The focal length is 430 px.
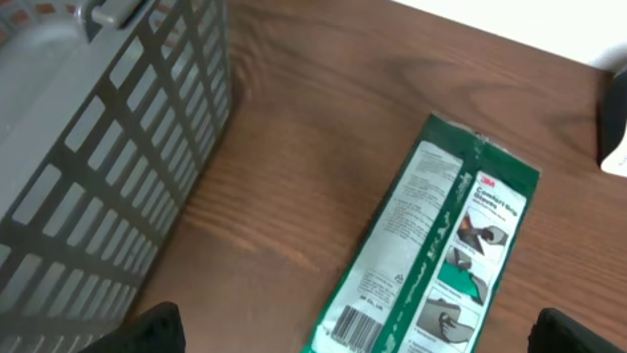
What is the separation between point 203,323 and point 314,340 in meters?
0.105

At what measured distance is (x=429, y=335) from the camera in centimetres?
36.5

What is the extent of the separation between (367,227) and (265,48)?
23.9cm

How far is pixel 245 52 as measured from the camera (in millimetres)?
503

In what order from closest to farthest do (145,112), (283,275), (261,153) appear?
(145,112), (283,275), (261,153)

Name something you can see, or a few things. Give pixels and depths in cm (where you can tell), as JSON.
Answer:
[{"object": "barcode", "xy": [355, 329], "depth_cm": 36.2}, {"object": "grey mesh basket", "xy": [65, 140]}]

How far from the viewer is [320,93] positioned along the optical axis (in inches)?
19.11

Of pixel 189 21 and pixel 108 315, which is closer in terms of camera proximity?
pixel 189 21

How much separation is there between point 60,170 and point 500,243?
1.220ft

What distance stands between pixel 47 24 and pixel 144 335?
1.623 feet

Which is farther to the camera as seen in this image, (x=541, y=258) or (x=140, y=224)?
(x=541, y=258)

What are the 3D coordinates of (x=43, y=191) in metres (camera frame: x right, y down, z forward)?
(-0.111, 0.006, 0.190)

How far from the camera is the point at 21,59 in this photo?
0.467 meters

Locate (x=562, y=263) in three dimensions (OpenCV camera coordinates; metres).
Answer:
(0.256, 0.090, 0.417)

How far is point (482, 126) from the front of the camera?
1.555 feet

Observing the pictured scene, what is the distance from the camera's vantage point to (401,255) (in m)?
0.393

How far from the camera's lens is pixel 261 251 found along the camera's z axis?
16.53 inches

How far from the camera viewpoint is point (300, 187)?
444mm
